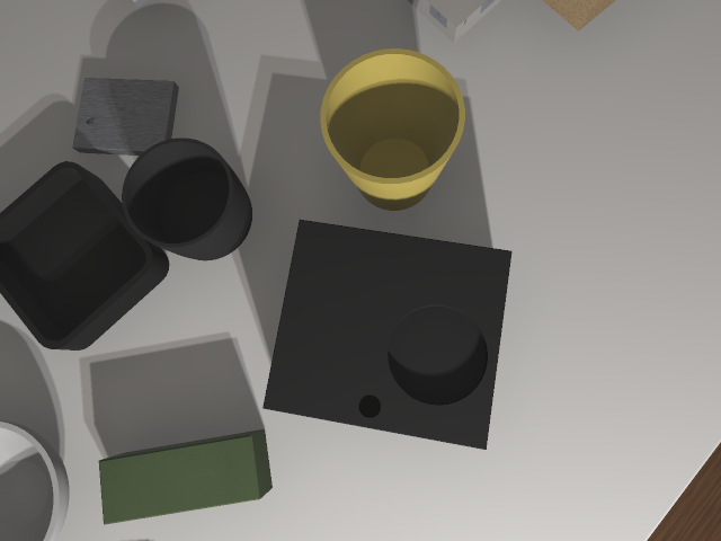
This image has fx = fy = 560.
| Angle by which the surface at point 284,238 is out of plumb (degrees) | 90 |
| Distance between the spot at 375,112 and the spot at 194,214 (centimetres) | 13 |
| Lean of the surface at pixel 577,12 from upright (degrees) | 10 |
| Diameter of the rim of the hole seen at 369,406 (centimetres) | 1 |
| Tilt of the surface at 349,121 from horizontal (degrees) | 82 |
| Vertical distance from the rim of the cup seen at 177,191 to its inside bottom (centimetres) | 4 |
